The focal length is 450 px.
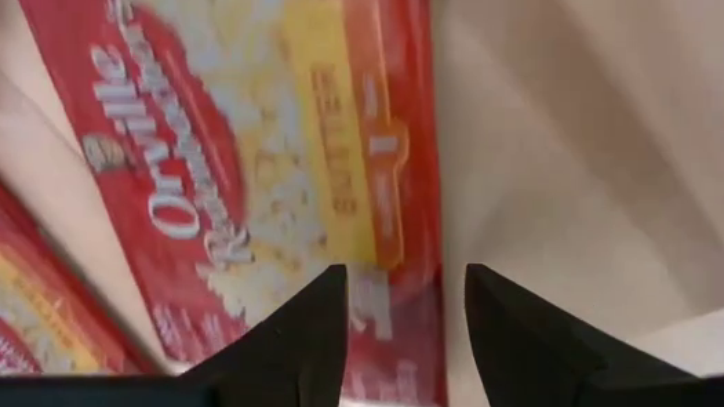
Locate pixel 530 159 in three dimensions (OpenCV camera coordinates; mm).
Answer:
(39, -10, 102)

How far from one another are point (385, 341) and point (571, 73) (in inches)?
3.11

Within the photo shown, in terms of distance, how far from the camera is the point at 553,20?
0.292 feet

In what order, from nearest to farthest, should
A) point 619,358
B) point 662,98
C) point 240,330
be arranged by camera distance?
point 619,358
point 662,98
point 240,330

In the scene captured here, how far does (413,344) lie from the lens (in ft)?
0.385

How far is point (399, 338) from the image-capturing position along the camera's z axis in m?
0.118

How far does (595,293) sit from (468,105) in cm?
5.7

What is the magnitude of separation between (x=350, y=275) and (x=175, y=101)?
6.1 centimetres

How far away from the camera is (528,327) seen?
0.073 m

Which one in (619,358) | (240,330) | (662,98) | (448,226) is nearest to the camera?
(619,358)

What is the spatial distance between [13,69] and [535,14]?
162mm

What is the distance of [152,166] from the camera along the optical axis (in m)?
0.120

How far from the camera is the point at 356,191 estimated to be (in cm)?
10.4

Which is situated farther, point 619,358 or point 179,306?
point 179,306

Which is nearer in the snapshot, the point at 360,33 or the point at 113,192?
the point at 360,33

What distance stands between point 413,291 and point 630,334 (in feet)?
0.186

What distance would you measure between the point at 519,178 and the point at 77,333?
183 mm

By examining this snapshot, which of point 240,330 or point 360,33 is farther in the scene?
point 240,330

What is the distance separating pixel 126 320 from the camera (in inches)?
7.27

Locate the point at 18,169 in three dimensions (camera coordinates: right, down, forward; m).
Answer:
(-0.129, -0.013, 0.169)

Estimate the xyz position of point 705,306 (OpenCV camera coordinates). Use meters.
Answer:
(0.080, 0.024, 0.102)

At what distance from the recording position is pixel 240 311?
0.439 ft

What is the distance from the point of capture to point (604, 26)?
0.283 ft
